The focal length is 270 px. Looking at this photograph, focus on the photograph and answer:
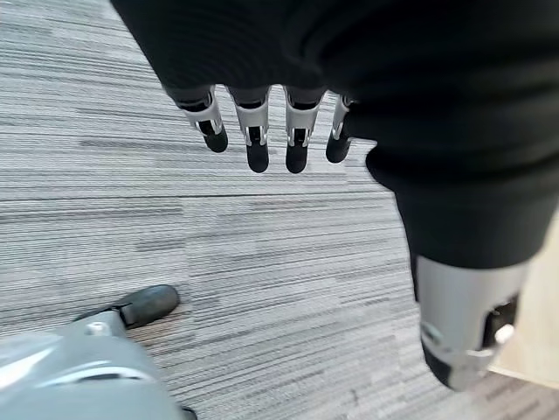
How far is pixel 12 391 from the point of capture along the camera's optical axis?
18.4 centimetres

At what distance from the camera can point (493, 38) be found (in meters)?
0.038

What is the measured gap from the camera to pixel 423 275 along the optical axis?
6.8 cm

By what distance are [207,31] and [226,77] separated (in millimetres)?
15

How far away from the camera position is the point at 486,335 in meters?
0.066

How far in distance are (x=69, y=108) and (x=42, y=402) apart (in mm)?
537

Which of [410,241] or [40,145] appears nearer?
[410,241]

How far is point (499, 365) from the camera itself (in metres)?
0.681

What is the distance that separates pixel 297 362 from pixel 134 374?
0.446 m

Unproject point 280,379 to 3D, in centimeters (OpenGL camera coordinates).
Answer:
(-1.0, -33.3, -58.6)

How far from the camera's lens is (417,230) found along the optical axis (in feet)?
0.203

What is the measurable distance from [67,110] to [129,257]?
0.300 metres

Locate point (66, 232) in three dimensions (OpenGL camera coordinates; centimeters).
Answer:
(-39.6, -1.2, -48.8)

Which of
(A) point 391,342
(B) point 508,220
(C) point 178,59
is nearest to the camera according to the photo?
(B) point 508,220

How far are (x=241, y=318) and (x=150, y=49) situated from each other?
0.558m

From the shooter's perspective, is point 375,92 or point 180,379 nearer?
point 375,92

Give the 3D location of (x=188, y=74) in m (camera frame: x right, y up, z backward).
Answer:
(-0.028, 0.044, -0.078)

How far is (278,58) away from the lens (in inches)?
2.65

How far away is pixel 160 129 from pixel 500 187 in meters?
0.616

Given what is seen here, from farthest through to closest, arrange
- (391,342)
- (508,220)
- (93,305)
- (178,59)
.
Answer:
(391,342), (93,305), (178,59), (508,220)

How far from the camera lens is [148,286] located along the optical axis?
518 mm

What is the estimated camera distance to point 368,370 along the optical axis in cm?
66.6
